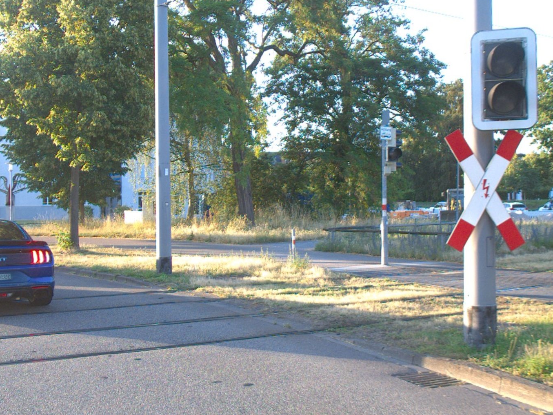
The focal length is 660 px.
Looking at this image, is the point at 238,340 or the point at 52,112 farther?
the point at 52,112

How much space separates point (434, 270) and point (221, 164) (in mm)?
22475

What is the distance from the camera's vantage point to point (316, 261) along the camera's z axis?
709 inches

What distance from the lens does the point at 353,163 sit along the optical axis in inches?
1304

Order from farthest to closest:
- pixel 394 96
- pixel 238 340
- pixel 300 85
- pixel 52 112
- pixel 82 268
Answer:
1. pixel 300 85
2. pixel 394 96
3. pixel 52 112
4. pixel 82 268
5. pixel 238 340

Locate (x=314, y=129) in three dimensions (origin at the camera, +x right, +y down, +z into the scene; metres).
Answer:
(1.97, -3.87, 34.36)

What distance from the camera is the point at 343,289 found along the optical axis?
12.3 meters

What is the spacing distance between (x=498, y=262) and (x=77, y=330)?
40.8 ft

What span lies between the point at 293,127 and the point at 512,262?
1949cm

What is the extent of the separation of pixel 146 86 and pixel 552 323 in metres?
15.8

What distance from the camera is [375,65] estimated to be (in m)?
33.5

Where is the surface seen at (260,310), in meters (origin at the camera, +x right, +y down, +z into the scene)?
(-0.24, 1.47, 9.85)

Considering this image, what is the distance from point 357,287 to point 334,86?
872 inches

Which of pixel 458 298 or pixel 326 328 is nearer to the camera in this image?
pixel 326 328

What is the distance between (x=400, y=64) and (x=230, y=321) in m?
27.6

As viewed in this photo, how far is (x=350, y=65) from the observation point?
100 feet

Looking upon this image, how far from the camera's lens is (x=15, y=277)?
8.95 meters

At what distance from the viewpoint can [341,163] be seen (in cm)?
3291

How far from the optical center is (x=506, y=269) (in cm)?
1612

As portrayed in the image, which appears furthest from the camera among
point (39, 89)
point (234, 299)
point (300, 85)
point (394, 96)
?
point (300, 85)

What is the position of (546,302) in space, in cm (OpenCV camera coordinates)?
(418, 140, 1051)

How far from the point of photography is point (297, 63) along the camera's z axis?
3448 cm
